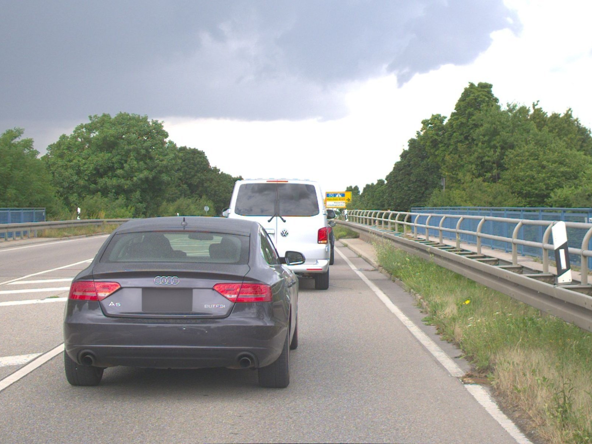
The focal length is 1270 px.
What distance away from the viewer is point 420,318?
17.0 meters

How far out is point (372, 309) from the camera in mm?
18400

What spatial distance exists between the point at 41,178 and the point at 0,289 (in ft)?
114

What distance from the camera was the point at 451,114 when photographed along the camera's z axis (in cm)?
6493

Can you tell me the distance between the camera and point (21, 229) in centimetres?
4545

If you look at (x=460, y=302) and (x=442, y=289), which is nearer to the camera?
(x=460, y=302)

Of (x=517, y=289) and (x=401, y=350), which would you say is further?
(x=517, y=289)

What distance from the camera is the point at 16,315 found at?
663 inches

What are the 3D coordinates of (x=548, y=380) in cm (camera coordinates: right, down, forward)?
(195, 121, 976)

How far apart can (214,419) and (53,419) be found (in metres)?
1.13

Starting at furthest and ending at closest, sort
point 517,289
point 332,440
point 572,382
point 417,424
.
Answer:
point 517,289, point 572,382, point 417,424, point 332,440

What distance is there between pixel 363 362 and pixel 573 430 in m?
4.51

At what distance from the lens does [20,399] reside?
9.89 meters

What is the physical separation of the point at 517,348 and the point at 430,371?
0.83 metres

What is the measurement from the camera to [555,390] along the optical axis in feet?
30.2

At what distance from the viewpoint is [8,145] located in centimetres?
5577

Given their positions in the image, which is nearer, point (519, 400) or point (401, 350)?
point (519, 400)

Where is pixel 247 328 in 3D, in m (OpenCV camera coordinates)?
(-0.36, 0.79, 9.53)

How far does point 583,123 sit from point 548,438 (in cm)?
6923

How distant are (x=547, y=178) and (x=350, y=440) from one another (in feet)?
162

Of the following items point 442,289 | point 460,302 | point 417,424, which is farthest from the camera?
point 442,289

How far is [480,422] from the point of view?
9.10m

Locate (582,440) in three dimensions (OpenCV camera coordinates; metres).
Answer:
(1.71, 1.30, 7.57)
